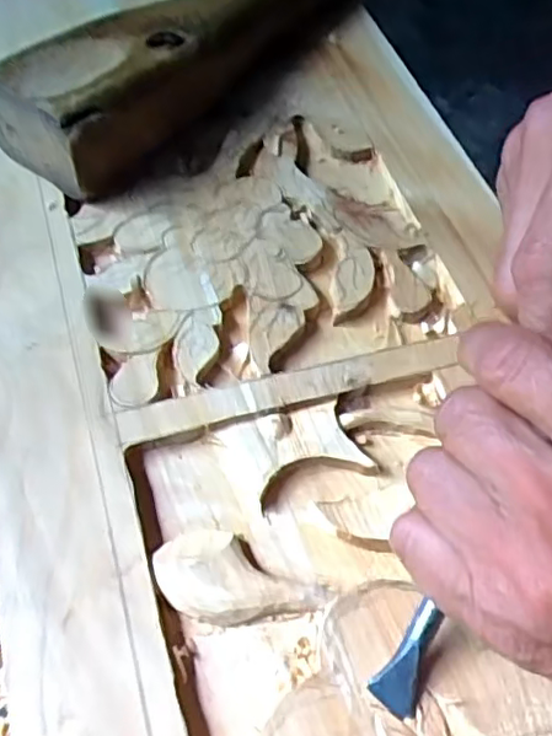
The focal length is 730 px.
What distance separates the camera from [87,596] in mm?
240

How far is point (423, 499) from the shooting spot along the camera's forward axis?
22.2 cm

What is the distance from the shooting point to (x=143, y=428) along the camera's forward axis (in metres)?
0.280

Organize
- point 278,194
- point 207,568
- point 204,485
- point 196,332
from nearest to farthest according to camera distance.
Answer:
point 207,568, point 204,485, point 196,332, point 278,194

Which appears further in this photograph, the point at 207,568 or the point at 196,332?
the point at 196,332

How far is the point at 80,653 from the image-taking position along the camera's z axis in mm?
230

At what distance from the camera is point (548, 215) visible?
213 millimetres

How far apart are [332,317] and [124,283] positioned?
0.302 ft

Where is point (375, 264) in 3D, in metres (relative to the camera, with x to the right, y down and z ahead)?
(0.046, -0.047, 0.338)

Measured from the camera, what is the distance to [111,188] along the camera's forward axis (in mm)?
343

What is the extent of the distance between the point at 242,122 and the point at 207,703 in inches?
11.05

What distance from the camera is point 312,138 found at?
384 mm

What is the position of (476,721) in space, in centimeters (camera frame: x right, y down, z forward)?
(6.3, 11.1, 22.7)

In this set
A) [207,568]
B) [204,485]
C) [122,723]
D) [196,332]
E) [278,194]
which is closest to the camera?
[122,723]

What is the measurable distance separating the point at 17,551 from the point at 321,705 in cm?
11.4

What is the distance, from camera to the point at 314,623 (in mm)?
246

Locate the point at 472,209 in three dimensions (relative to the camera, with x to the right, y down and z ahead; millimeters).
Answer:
(94, -76, 352)

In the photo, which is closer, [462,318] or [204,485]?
[204,485]

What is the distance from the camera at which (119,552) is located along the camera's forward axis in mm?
251

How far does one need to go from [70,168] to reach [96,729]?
0.230 m

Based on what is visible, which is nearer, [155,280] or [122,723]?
[122,723]

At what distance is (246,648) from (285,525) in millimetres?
46

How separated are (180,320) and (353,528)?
0.377 feet
